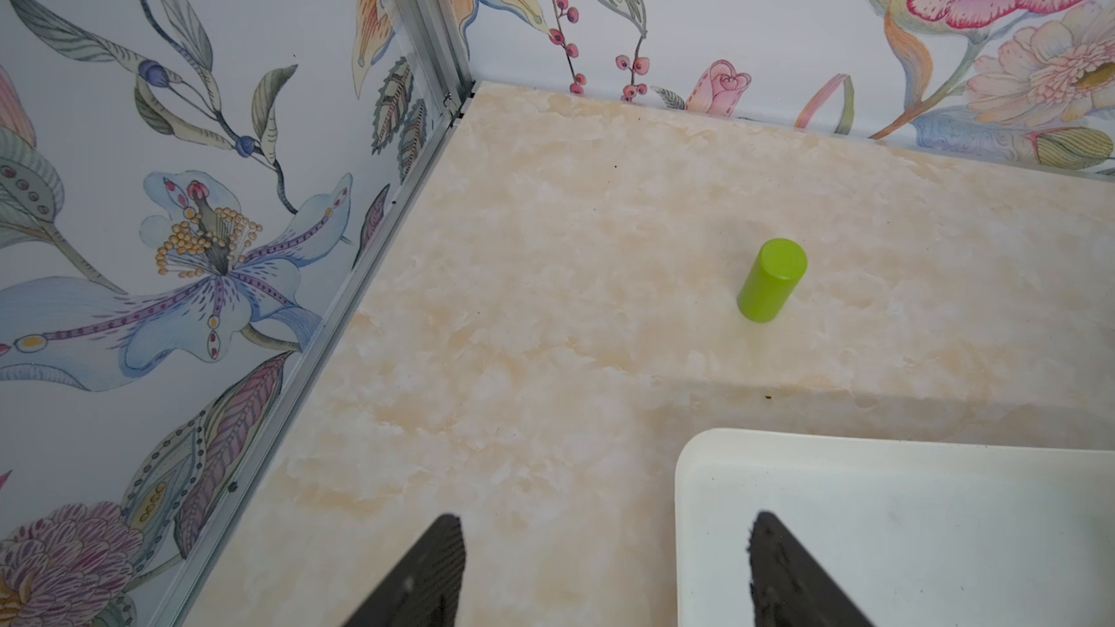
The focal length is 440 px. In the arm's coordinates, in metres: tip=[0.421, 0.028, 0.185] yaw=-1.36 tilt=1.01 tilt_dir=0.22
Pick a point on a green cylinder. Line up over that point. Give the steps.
Green cylinder: pixel (771, 281)
Spot straight below the gripper: (612, 558)
Gap right in the image ~ 0.099 m
Gap up in the image ~ 0.138 m
Image right, in the arm's axes = (cos(yaw), sin(yaw)) = (cos(-1.36), sin(-1.36)) = (0.209, -0.978)
Image up, in the arm's axes = (-sin(yaw), cos(yaw)) = (0.978, 0.209)
Move = gap right * image right + gap up * image up = 0.099 * (0.209, -0.978) + 0.138 * (0.978, 0.209) = (0.156, -0.068) m
Target = tip + move = (0.421, 0.028) + (0.156, -0.068) = (0.577, -0.040) m
Length of the move = sqrt(0.156**2 + (-0.068)**2) = 0.170 m
Lined up before the move (within 0.02 m)? 0.170 >= 0.02, so no
